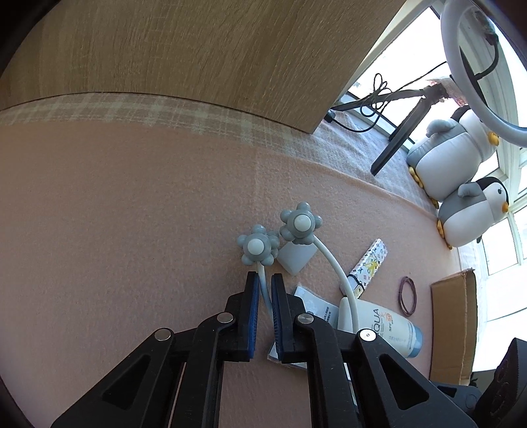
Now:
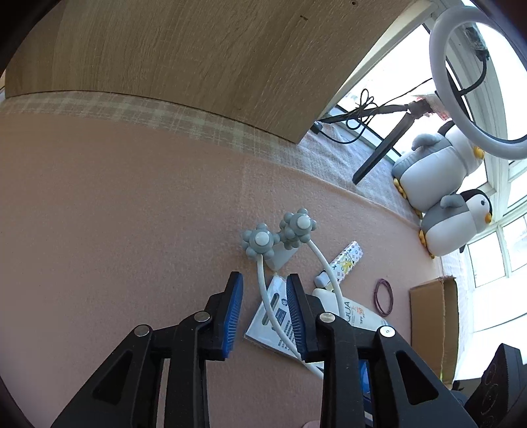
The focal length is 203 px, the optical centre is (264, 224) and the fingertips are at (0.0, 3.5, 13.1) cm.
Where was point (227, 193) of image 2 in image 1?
[239, 194]
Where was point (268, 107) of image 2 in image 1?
[277, 95]
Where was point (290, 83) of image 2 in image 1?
[300, 67]
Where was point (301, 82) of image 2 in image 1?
[313, 66]
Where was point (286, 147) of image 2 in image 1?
[300, 138]
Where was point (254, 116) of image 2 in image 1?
[263, 105]
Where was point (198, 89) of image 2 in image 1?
[198, 80]
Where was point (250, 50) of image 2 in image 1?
[253, 33]
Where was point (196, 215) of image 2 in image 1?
[205, 223]
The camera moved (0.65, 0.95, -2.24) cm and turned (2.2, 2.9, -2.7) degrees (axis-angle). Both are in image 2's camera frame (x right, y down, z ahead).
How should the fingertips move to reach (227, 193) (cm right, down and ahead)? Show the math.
Same point in image 1: (239, 194)
Lens distortion: small
Corrected for the turn = (239, 194) rotated by (-2.2, -2.9, 2.7) degrees = (230, 200)
Parallax in y = 200 − 193 = 7 px, too small to triangulate
Estimated depth ≈ 17.8 cm
Right of the camera = (x − centre x) × depth ÷ focal length = (227 − 264) × 17.8 ÷ 203 = -3.2 cm
Down from the camera = (y − centre y) × depth ÷ focal length = (193 − 224) × 17.8 ÷ 203 = -2.7 cm
From the fingertips = (right, down, depth) − fingertips = (-3.2, -2.7, 17.8) − (0.0, 3.5, 13.1) = (-3.2, -6.2, 4.7) cm
Between the fingers? no
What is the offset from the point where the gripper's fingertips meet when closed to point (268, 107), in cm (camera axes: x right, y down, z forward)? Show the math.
Same point in image 1: (277, 95)
Lens distortion: too large to triangulate
Estimated depth ≈ 21.1 cm
Right of the camera ≈ 0.4 cm
Down from the camera ≈ -13.8 cm
From the fingertips = (right, down, depth) − fingertips = (0.4, -13.8, 21.1) − (0.0, 3.5, 13.1) = (0.4, -17.3, 8.0) cm
Between the fingers? no
